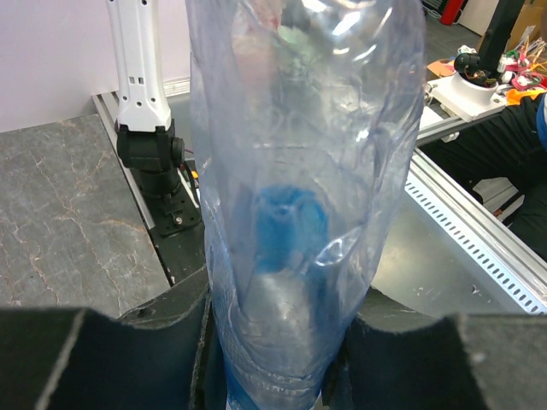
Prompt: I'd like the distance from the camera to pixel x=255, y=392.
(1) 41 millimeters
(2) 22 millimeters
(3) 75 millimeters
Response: 3

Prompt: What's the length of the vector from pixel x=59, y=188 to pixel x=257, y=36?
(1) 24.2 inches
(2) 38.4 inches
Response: 1

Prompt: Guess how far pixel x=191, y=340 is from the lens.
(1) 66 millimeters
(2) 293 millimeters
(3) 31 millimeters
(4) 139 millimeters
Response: 1

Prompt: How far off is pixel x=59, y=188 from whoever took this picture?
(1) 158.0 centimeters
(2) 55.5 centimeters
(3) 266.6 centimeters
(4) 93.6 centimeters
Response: 2

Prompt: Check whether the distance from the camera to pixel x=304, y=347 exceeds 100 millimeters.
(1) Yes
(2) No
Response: 2

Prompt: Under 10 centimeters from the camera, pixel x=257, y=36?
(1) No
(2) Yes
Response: 2

